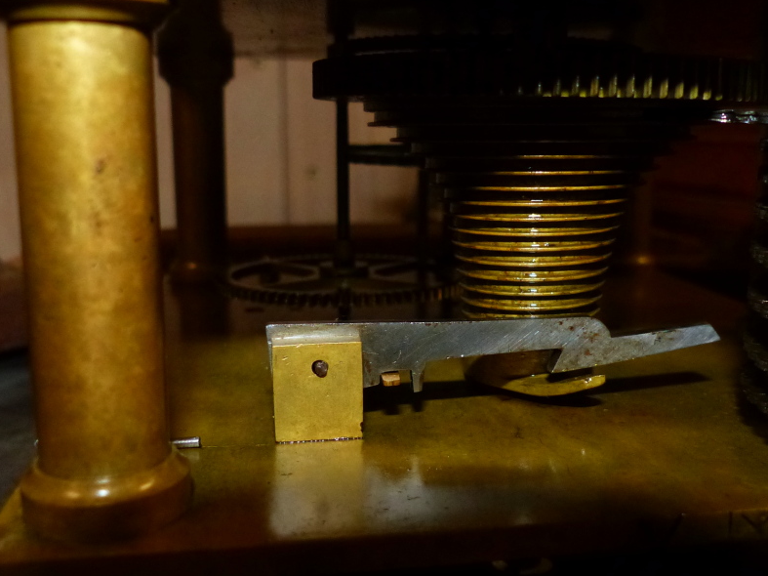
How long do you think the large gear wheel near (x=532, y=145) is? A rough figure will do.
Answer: 7cm
